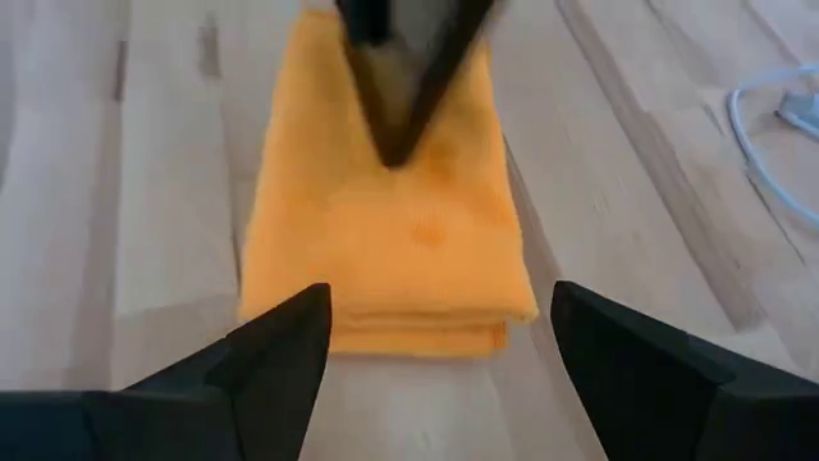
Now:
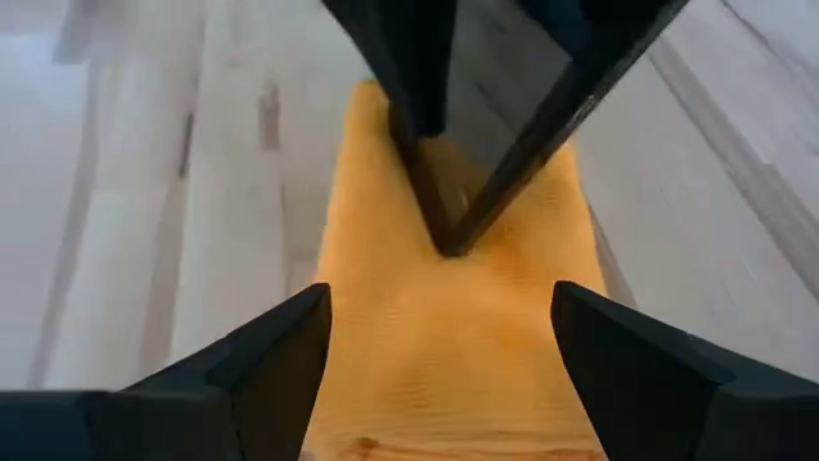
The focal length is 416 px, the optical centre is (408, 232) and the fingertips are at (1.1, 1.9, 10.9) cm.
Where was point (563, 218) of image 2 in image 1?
[482, 142]
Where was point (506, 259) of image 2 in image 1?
[437, 175]
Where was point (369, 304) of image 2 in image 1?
[311, 211]
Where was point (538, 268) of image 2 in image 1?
[461, 183]
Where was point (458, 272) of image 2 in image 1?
[397, 186]
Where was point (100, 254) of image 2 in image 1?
[32, 169]
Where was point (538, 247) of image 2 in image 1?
[461, 166]
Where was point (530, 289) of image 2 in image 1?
[457, 199]
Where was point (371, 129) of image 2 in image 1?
[309, 65]
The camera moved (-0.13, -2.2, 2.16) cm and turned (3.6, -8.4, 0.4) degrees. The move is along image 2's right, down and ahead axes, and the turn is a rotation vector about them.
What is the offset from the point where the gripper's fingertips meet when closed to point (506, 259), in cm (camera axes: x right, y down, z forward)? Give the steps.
Match in image 1: (437, 175)
Lens distortion: small
Corrected for the turn = (437, 175) rotated by (-3.6, 8.4, -0.4) degrees = (499, 200)
Parallax in y = 200 − 259 = -59 px
Pixels from centre = 200 − 232 = -32 px
Depth = (focal length × move down − pixels from centre × move ahead) / parallax = (416 × (-2.2) − (-32) × 2.16) / (-59) = (-915.2 − (-69.12)) / (-59) = -846.08 / (-59) = 14.3 cm
Right of the camera = (x − centre x) × depth / focal length = (506 − 408) × 14.3 / 416 = 3.4 cm
Down from the camera = (y − centre y) × depth / focal length = (259 − 232) × 14.3 / 416 = 0.9 cm
Offset = (right, down, depth) − fingertips = (3.4, 0.9, 14.3) − (1.1, 1.9, 10.9) = (2.3, -1.0, 3.4) cm
Between the fingers? no
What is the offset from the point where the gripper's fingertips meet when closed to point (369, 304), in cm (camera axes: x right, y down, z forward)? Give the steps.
Match in image 1: (311, 211)
Lens distortion: small
Corrected for the turn = (311, 211) rotated by (-3.6, 8.4, -0.4) degrees = (374, 238)
Parallax in y = 238 − 304 = -66 px
Pixels from centre = 238 − 232 = 6 px
Depth = (focal length × move down − pixels from centre × move ahead) / parallax = (416 × (-2.2) − 6 × 2.16) / (-66) = (-915.2 − 12.96) / (-66) = -928.16 / (-66) = 14.1 cm
Right of the camera = (x − centre x) × depth / focal length = (369 − 408) × 14.1 / 416 = -1.3 cm
Down from the camera = (y − centre y) × depth / focal length = (304 − 232) × 14.1 / 416 = 2.4 cm
Offset = (right, down, depth) − fingertips = (-1.3, 2.4, 14.1) − (1.1, 1.9, 10.9) = (-2.4, 0.5, 3.2) cm
Between the fingers? no
